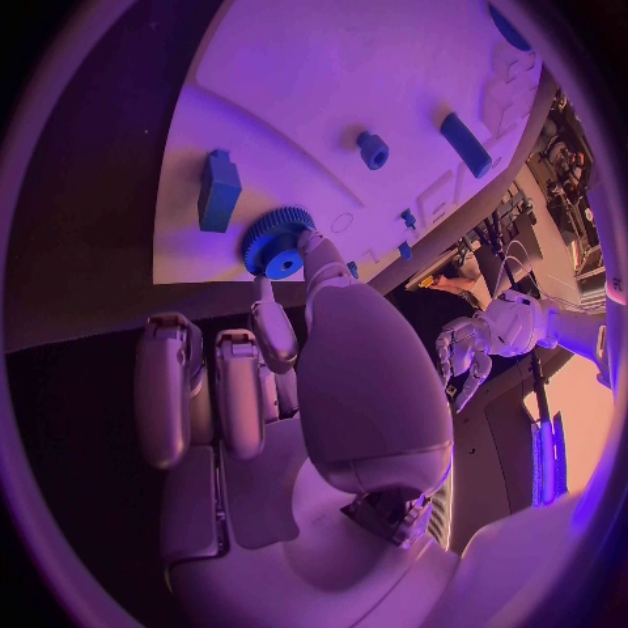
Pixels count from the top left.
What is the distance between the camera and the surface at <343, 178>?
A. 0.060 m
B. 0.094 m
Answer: B. 0.094 m
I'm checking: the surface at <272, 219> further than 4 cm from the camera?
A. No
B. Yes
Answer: B. Yes
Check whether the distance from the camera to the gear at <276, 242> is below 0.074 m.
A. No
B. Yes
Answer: A. No
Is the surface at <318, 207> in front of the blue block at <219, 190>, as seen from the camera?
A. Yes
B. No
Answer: B. No
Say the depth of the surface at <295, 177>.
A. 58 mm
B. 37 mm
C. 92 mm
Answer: C. 92 mm
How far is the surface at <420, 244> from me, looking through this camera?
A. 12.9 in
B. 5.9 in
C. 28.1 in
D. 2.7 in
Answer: A. 12.9 in
